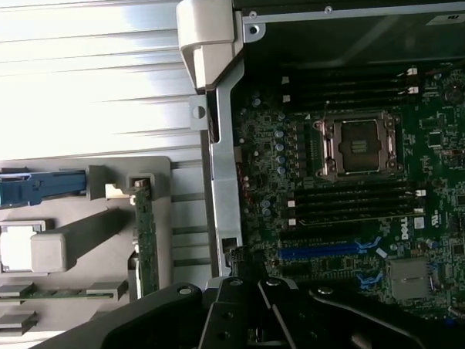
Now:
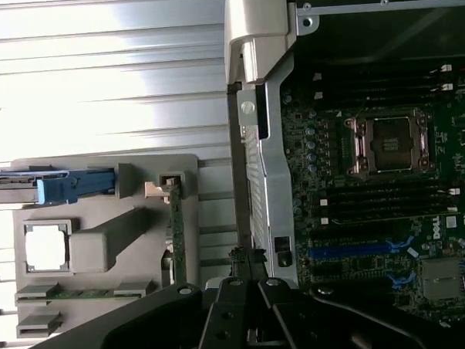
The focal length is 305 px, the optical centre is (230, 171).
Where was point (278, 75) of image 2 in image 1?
[228, 81]
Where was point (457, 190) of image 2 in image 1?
[423, 191]
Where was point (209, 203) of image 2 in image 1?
[181, 204]
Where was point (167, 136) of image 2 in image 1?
[140, 138]
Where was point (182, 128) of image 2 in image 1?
[157, 130]
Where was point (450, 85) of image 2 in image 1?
[416, 88]
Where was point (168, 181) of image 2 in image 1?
[137, 182]
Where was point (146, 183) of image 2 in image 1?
[108, 185]
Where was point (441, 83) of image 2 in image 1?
[408, 86]
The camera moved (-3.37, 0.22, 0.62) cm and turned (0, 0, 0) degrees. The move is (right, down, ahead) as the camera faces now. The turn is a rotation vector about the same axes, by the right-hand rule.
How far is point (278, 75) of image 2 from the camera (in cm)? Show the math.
Match in image 1: (228, 81)
Lens distortion: small
With the camera's turn undone = (228, 81) rotated by (0, 0, 0) degrees = (228, 81)
Parallax in x = 228 - 278 = -50 px
Pixels from centre = 228 - 230 = -2 px
Depth = (focal length * move right - pixels from centre * move ahead) / parallax = (305 * (-3.37) - (-2) * 0.62) / (-50) = (-1027.85 - (-1.24)) / (-50) = -1026.61 / (-50) = 20.5 cm
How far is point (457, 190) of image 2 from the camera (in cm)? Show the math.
Match in image 1: (423, 191)
Lens distortion: small
With the camera's turn undone = (423, 191) rotated by (0, 0, 0) degrees = (423, 191)
Parallax in x = 423 - 457 = -34 px
Pixels from centre = 423 - 230 = 193 px
Depth = (focal length * move right - pixels from centre * move ahead) / parallax = (305 * (-3.37) - 193 * 0.62) / (-34) = (-1027.85 - 119.66) / (-34) = -1147.51 / (-34) = 33.8 cm
